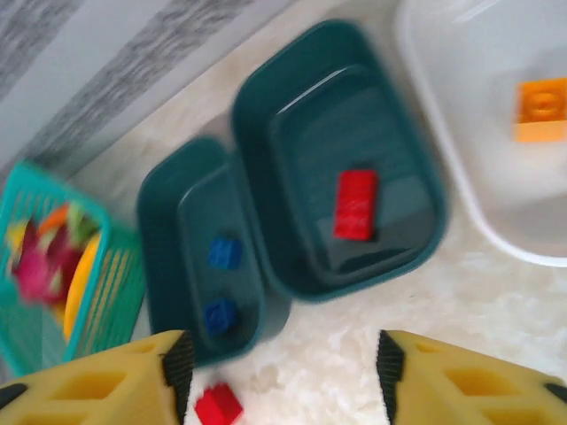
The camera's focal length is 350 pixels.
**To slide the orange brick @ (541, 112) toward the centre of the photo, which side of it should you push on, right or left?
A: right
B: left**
A: right

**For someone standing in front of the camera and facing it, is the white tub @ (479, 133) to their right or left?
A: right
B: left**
B: left

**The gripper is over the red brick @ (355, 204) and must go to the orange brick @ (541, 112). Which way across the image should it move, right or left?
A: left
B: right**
B: right

